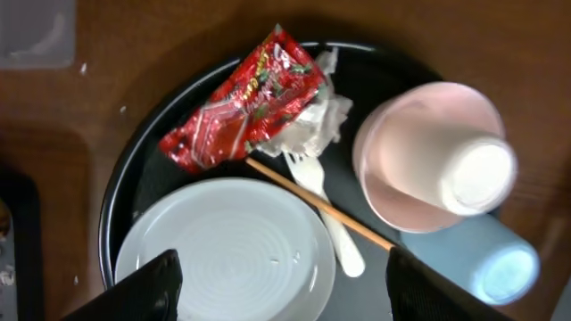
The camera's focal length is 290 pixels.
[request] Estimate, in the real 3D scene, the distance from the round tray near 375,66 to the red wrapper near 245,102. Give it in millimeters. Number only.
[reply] 115
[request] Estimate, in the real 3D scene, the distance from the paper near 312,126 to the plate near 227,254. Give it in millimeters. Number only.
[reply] 141
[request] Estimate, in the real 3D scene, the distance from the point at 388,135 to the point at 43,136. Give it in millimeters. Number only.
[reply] 272
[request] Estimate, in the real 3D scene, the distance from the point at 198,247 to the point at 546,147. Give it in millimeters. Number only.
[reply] 372
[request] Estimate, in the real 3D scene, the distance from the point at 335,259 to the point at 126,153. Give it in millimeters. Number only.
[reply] 201
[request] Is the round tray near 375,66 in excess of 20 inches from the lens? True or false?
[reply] False
